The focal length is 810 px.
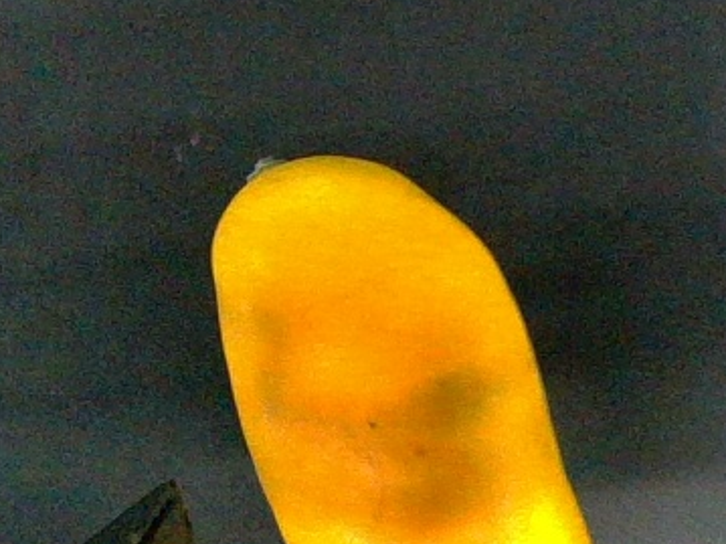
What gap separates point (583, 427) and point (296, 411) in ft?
0.263

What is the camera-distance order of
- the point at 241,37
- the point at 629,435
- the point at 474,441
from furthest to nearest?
the point at 241,37 → the point at 629,435 → the point at 474,441

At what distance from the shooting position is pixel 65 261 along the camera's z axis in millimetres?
224

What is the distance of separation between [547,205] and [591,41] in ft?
0.158

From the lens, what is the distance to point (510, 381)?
153 mm

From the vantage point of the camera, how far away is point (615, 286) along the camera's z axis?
0.657ft

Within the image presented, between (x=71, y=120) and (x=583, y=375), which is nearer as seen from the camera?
(x=583, y=375)

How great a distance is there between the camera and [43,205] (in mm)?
229

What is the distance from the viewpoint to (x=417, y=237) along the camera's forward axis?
16.5cm

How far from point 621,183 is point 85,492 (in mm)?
160

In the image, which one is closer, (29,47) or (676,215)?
(676,215)

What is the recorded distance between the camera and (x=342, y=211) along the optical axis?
0.556 feet

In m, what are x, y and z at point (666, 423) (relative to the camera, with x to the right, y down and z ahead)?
(0.075, 0.037, 0.191)

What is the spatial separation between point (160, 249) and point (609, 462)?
129mm

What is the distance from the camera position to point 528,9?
0.727ft

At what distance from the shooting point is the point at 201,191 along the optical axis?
0.222 meters

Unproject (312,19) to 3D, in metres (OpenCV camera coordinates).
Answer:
(-0.014, -0.070, 0.230)

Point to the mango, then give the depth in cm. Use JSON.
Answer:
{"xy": [395, 411], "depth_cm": 14.7}
